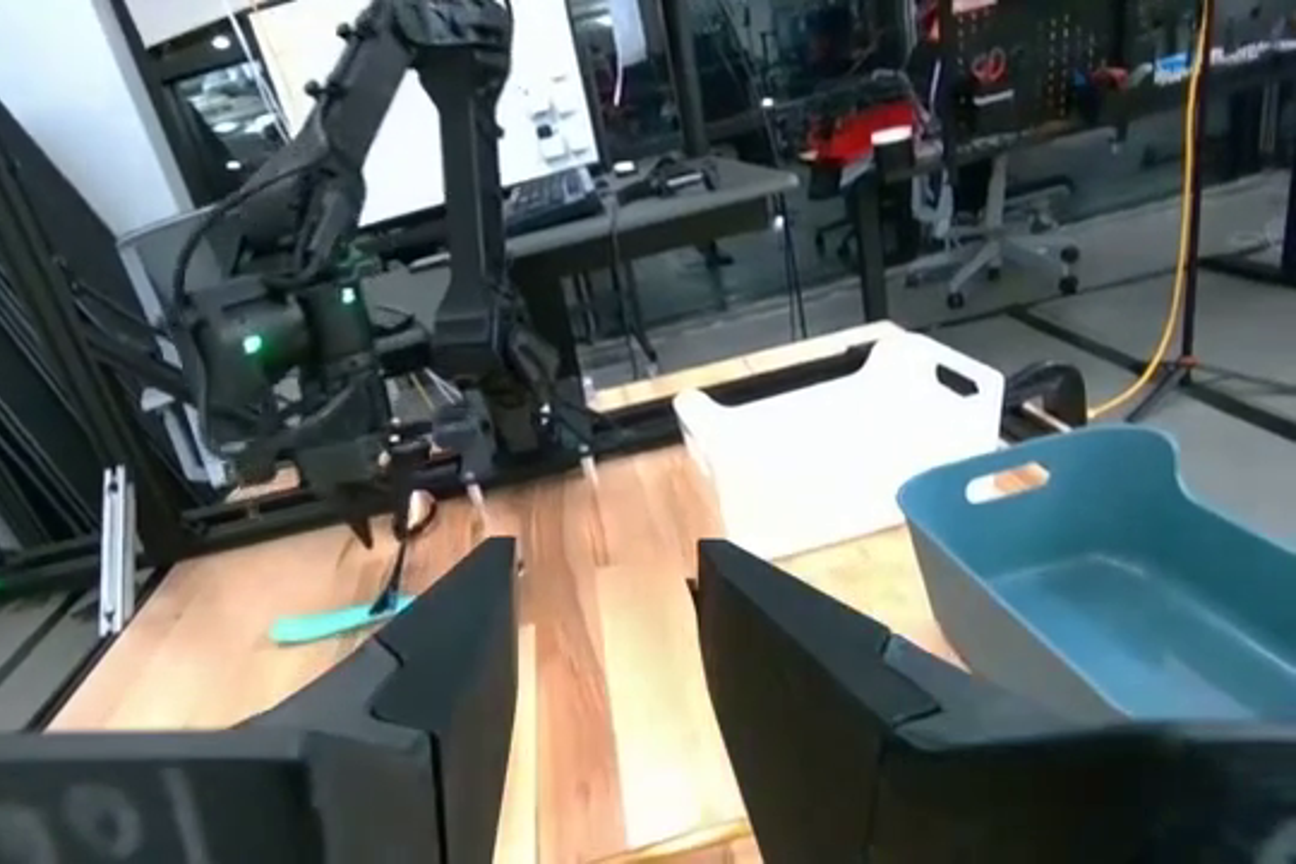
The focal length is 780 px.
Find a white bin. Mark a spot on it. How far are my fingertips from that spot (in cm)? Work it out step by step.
Where the fingertips would meet: pixel (618, 563), depth ≈ 10.9 cm
White bin: pixel (807, 454), depth ≈ 48.4 cm
Ahead = object depth − fingertip depth = 48.4 − 10.9 = 37.5 cm
Right of the fingertips ≈ 15.4 cm
Down from the fingertips ≈ -0.3 cm
Total distance = √(ahead² + right² + down²) = √(37.5² + 15.4² + (-0.3)²) = 40.5 cm
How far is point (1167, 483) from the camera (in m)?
0.396
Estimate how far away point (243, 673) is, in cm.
55.2
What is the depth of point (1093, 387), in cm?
226.9
